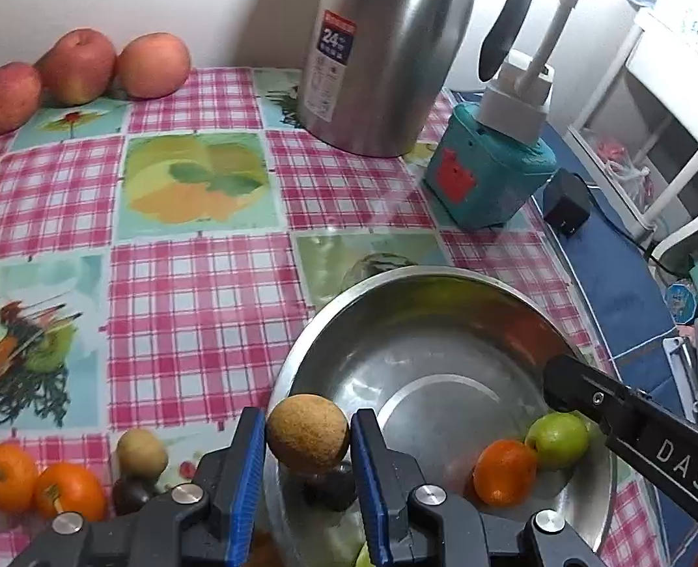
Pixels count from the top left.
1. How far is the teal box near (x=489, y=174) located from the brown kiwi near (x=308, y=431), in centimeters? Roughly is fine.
Roughly 24 centimeters
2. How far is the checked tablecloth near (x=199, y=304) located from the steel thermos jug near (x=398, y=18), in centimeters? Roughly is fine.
Roughly 25 centimeters
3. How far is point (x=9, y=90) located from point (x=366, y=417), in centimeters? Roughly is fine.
Roughly 40 centimeters
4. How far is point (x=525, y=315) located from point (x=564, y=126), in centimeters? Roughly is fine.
Roughly 54 centimeters
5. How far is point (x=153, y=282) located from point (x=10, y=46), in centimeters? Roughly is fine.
Roughly 35 centimeters
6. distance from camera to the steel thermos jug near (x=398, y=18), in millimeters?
Roughly 254 millimeters
